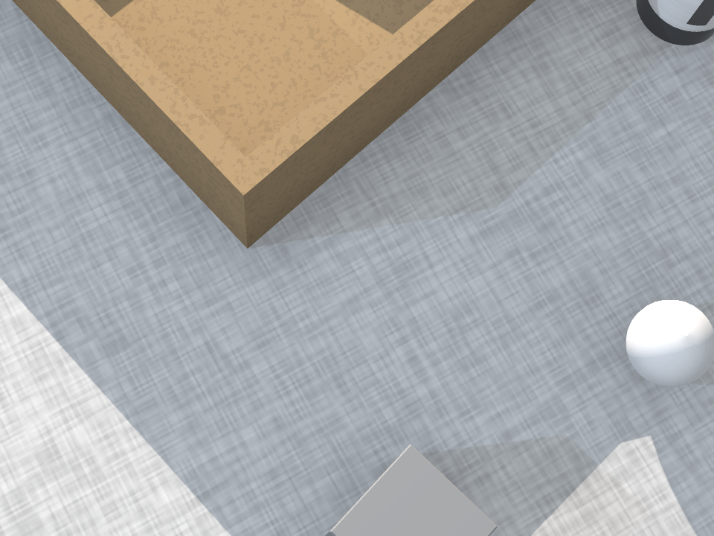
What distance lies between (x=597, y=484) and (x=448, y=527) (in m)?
0.094

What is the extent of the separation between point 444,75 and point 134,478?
24.4 centimetres

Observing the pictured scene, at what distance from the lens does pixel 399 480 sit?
1.487ft

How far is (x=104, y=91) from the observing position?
1.738 feet

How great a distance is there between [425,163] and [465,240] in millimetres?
44

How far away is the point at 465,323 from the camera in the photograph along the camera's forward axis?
0.524 metres

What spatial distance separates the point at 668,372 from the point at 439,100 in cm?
17.4

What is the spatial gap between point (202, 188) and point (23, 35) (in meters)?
0.128

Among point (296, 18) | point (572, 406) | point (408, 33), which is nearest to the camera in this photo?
point (408, 33)

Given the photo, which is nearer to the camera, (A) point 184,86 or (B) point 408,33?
(B) point 408,33

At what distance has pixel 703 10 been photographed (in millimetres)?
538

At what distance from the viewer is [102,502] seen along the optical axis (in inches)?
19.26

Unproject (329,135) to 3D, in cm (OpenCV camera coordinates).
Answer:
(-1.2, -5.7, 48.1)

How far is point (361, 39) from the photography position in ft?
1.828

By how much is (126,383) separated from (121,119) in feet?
0.425

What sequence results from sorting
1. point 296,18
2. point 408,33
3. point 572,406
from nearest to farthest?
point 408,33
point 572,406
point 296,18

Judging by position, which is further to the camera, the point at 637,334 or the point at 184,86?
the point at 184,86

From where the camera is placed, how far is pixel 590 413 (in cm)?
51.6

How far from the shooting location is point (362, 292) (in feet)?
1.720

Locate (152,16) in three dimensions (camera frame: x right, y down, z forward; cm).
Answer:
(-10.2, -12.5, 55.2)

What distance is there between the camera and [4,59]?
54.3cm

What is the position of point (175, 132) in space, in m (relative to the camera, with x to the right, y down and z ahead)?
(-0.077, -0.057, 0.471)
